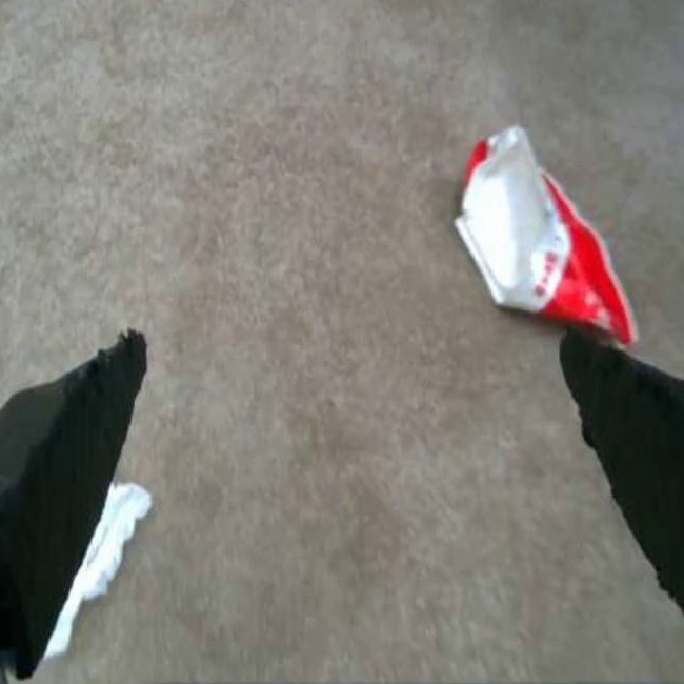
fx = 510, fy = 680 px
Is the red-white snack packet's width under 0.2 metres?
=> yes
